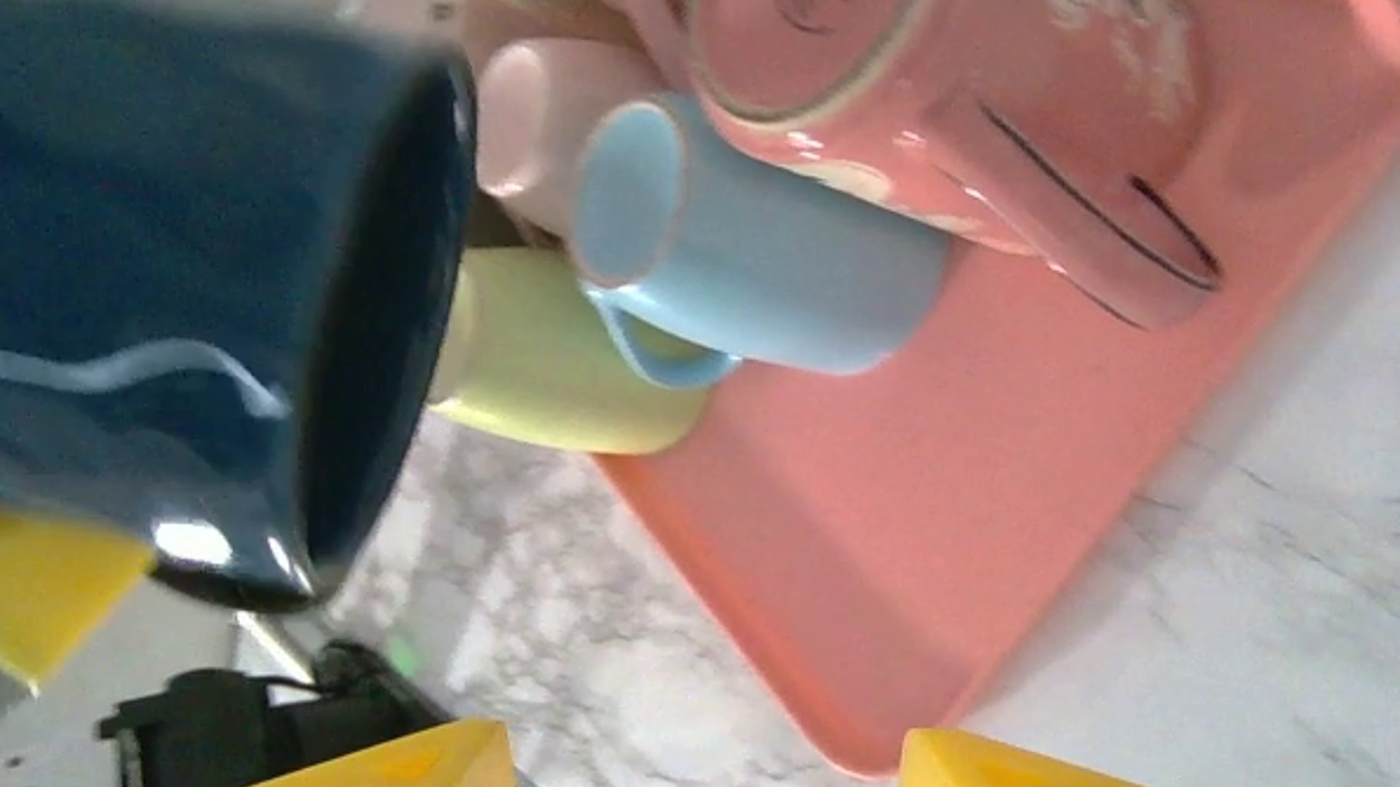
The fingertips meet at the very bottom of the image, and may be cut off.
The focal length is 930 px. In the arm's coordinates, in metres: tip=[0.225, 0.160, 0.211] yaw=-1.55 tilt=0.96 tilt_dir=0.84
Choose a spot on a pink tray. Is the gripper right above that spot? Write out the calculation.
Pink tray: at (877, 527)
Going straight down, the gripper lands at: (1291, 649)
Gap right in the image ≈ -0.122 m
Gap up in the image ≈ 0.034 m
Image right, in the arm's axes = (cos(yaw), sin(yaw)) = (cos(-1.55), sin(-1.55)) = (0.021, -1.000)
Image up, in the arm's axes = (-sin(yaw), cos(yaw)) = (1.000, 0.021)
Move = gap right × image right + gap up × image up = -0.122 × (0.021, -1.000) + 0.034 × (1.000, 0.021) = (0.031, 0.123) m
Target = tip + move = (0.225, 0.160) + (0.031, 0.123) = (0.256, 0.283) m
Distance to move = √(0.031² + 0.123²) = 0.127 m
Lined up (within 0.02 m)? 0.127 ≥ 0.02, so no
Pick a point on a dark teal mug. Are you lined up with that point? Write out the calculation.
Dark teal mug: at (214, 186)
Going straight down, the gripper lands at: (1291, 649)
Gap right in the image ≈ -0.045 m
Gap up in the image ≈ 0.065 m
Image right, in the arm's axes = (cos(yaw), sin(yaw)) = (cos(-1.55), sin(-1.55)) = (0.021, -1.000)
Image up, in the arm's axes = (-sin(yaw), cos(yaw)) = (1.000, 0.021)
Move = gap right × image right + gap up × image up = -0.045 × (0.021, -1.000) + 0.065 × (1.000, 0.021) = (0.064, 0.046) m
Target = tip + move = (0.225, 0.160) + (0.064, 0.046) = (0.289, 0.206) m
Distance to move = √(0.064² + 0.046²) = 0.079 m
Lined up (within 0.02 m)? 0.079 ≥ 0.02, so no
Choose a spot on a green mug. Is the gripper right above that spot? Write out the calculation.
Green mug: at (532, 370)
Going straight down, the gripper lands at: (1291, 649)
Gap right in the image ≈ -0.208 m
Gap up in the image ≈ 0.089 m
Image right, in the arm's axes = (cos(yaw), sin(yaw)) = (cos(-1.55), sin(-1.55)) = (0.021, -1.000)
Image up, in the arm's axes = (-sin(yaw), cos(yaw)) = (1.000, 0.021)
Move = gap right × image right + gap up × image up = -0.208 × (0.021, -1.000) + 0.089 × (1.000, 0.021) = (0.085, 0.210) m
Target = tip + move = (0.225, 0.160) + (0.085, 0.210) = (0.310, 0.370) m
Distance to move = √(0.085² + 0.210²) = 0.227 m
Lined up (within 0.02 m)? 0.227 ≥ 0.02, so no
